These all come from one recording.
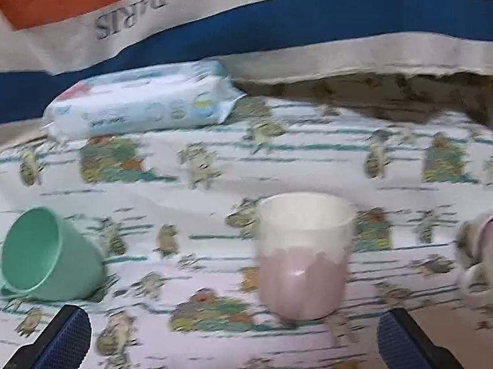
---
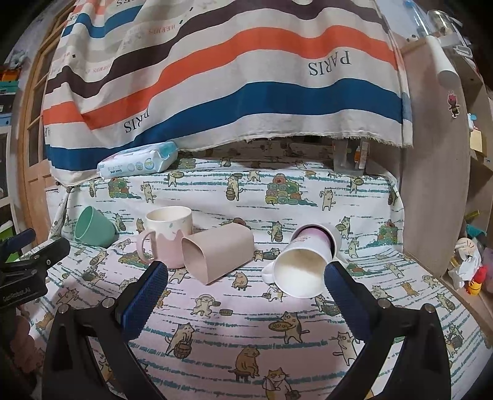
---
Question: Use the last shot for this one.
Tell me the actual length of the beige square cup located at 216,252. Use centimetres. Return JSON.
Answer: {"estimate_cm": 12.3}

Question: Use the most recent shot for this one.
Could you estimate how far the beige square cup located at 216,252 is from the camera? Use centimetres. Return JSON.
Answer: {"estimate_cm": 25.8}

